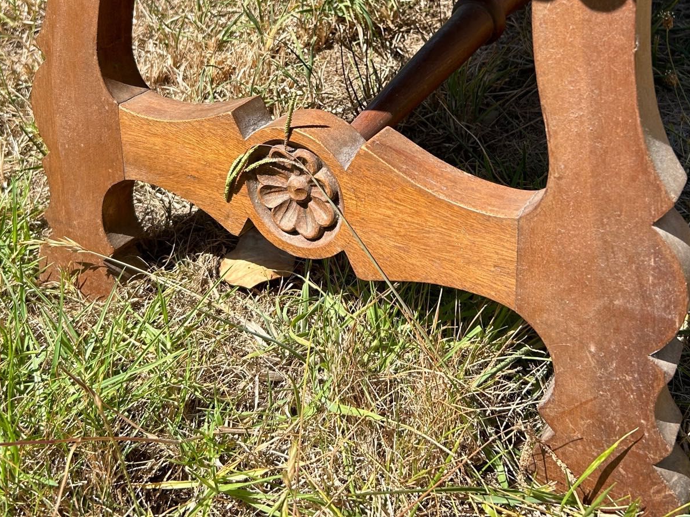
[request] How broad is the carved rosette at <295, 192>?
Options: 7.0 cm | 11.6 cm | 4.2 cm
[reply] 7.0 cm
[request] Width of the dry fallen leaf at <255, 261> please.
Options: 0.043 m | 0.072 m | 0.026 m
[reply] 0.043 m
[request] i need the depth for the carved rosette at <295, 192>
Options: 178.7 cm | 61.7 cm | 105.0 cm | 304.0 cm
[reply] 105.0 cm
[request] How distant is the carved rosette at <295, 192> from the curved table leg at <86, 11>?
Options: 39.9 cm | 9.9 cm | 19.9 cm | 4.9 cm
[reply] 19.9 cm
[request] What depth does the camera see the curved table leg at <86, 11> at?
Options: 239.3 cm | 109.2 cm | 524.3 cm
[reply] 109.2 cm
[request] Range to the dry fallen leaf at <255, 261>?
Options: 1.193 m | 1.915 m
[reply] 1.193 m
